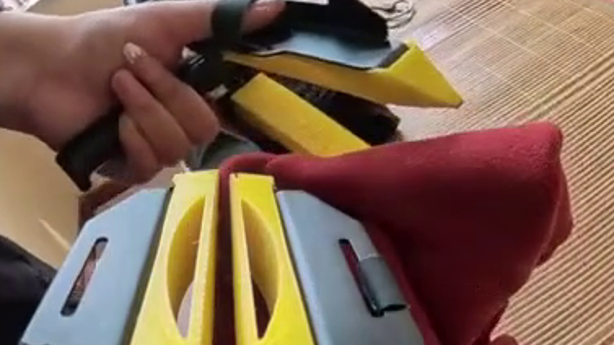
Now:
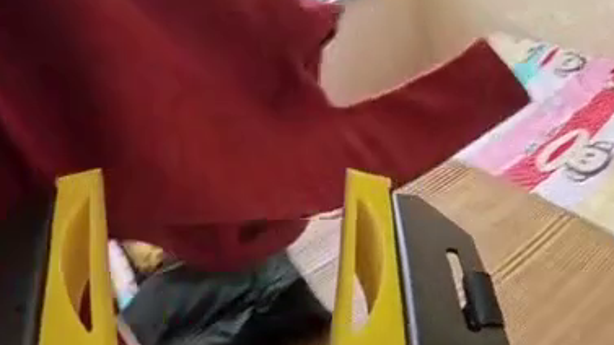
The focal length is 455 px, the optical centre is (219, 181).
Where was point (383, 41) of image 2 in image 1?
out of view
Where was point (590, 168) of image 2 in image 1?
out of view
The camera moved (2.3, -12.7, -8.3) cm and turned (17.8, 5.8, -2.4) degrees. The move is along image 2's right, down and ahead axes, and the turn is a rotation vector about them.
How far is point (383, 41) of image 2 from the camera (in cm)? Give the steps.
Match in image 1: out of view, so can't triangulate
Estimated depth ≈ 199.9 cm
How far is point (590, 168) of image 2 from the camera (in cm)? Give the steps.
Match in image 1: out of view, so can't triangulate
Estimated depth ≈ 90.1 cm
